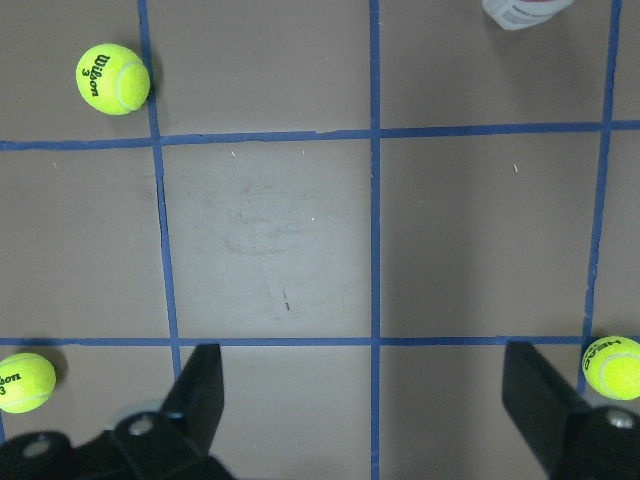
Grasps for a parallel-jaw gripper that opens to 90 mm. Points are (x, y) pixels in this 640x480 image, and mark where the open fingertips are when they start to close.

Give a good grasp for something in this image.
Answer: [[110, 124], [123, 35]]

